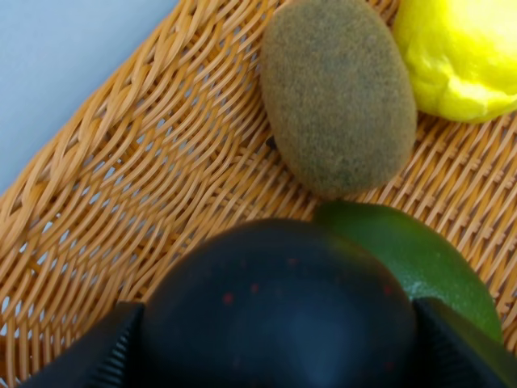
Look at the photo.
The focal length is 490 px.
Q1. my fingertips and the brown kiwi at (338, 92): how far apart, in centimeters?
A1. Approximately 8.0 cm.

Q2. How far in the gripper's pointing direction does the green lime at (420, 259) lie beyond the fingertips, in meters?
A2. Still 0.021 m.

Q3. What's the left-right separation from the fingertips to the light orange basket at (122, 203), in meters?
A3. About 0.055 m to the left.

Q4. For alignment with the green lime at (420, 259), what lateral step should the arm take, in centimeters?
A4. Probably 4.2 cm to the right.

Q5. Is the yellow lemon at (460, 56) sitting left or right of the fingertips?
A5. Going by the photo, right.

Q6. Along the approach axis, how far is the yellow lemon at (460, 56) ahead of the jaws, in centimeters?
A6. 7.5 cm along the approach axis.

